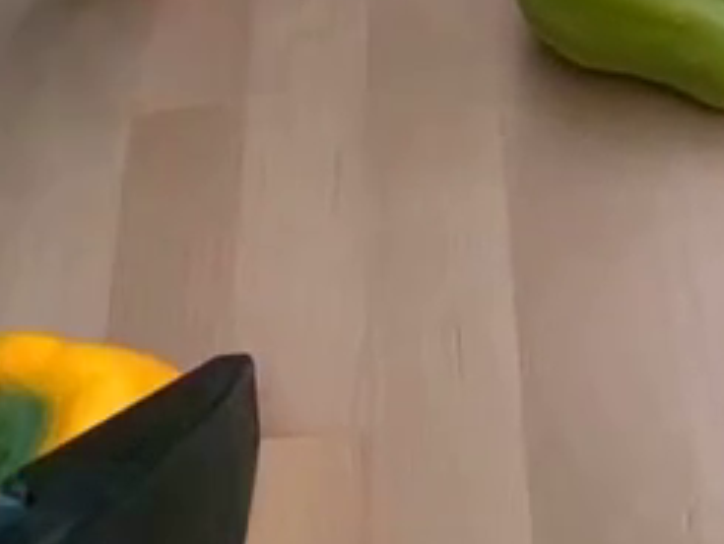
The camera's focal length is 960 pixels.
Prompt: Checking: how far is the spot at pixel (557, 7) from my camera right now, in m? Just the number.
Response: 0.293

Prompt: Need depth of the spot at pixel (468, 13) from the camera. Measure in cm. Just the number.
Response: 35.1

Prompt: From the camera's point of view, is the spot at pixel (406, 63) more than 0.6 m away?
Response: No.

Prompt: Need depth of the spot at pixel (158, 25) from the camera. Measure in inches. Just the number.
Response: 15.4

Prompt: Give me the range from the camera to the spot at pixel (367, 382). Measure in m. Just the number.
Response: 0.305

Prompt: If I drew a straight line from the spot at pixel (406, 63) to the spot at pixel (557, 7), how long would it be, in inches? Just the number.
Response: 2.8

